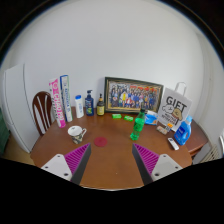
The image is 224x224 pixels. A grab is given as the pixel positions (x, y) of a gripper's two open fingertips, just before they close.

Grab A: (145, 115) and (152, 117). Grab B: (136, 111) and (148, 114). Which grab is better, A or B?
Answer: B

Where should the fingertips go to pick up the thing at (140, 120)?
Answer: [[138, 112], [145, 114]]

